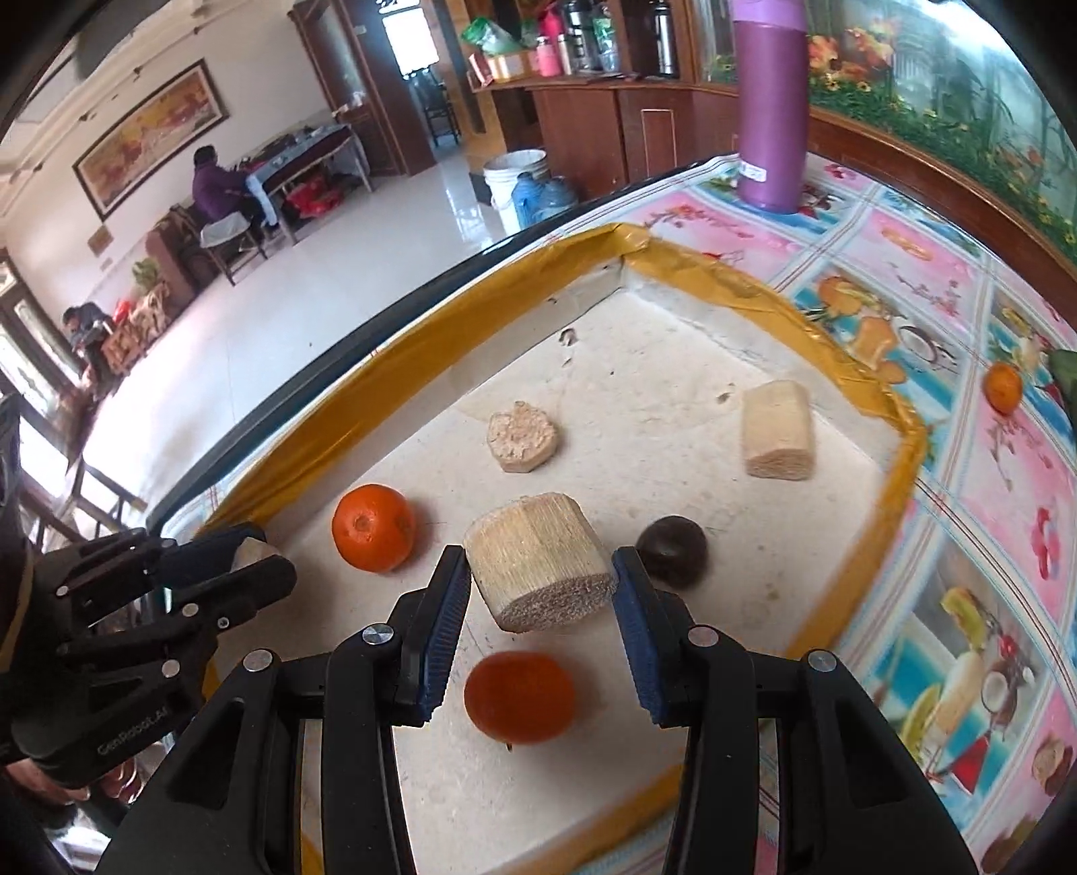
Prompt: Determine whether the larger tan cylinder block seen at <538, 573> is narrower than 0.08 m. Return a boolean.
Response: true

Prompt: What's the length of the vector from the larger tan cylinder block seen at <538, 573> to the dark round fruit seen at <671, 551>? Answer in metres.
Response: 0.052 m

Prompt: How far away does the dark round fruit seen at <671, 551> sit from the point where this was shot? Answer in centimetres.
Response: 12.8 cm

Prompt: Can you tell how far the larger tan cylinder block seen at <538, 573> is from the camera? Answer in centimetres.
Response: 10.0 cm

